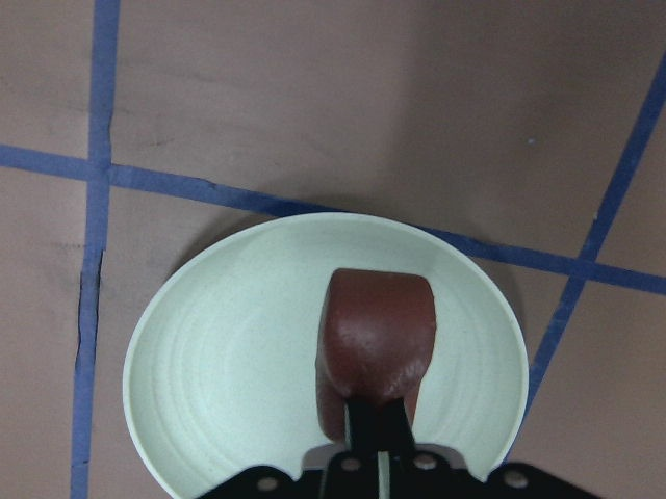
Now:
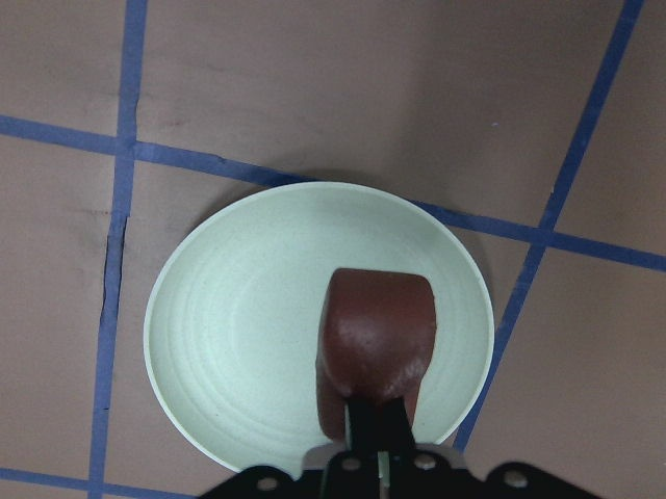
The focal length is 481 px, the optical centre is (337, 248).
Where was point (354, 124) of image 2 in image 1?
[366, 142]
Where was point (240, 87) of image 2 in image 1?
[233, 101]
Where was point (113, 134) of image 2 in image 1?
[84, 156]
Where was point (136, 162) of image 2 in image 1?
[112, 188]
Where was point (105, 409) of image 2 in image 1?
[84, 462]
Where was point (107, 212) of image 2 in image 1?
[80, 246]
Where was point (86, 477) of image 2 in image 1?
out of view
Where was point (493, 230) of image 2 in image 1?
[526, 261]
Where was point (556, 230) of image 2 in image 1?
[598, 261]
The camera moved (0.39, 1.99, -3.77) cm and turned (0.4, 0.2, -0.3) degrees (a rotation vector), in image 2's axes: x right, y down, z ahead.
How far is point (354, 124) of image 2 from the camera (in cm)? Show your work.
Match in image 1: (366, 142)
Lens distortion: small
Without the rotation = (366, 142) rotated by (-0.4, -0.2, 0.3) degrees = (365, 146)
Parallax in y = 146 - 124 = 22 px
Pixels from centre = 146 - 248 = -102 px
Depth = (focal length · move down - pixels from centre · move ahead) / parallax = (481 · 1.99 - (-102) · (-3.77)) / 22 = (957.19 - 384.54) / 22 = 572.65 / 22 = 26.0 cm
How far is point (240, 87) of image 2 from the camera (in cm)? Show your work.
Match in image 1: (233, 101)
Lens distortion: small
Without the rotation = (233, 101) rotated by (-0.4, -0.2, 0.3) degrees = (232, 104)
Parallax in y = 104 - 87 = 17 px
Pixels from centre = 104 - 248 = -144 px
Depth = (focal length · move down - pixels from centre · move ahead) / parallax = (481 · 1.99 - (-144) · (-3.77)) / 17 = (957.19 - 542.88) / 17 = 414.31 / 17 = 24.4 cm
